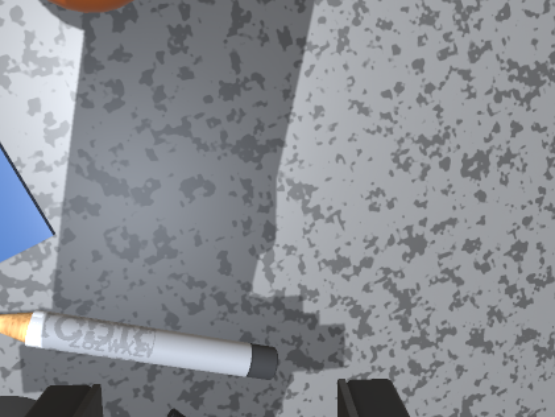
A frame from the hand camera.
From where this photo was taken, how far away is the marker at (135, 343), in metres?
The marker at (135, 343) sits about 0.208 metres away.

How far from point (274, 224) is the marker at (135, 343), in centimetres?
I get 8.2 centimetres.

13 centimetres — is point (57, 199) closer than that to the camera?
Nope

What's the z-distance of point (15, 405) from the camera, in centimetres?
Its depth is about 20.5 centimetres.

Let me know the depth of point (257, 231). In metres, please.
Roughly 0.229 metres.

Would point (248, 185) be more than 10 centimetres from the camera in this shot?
Yep

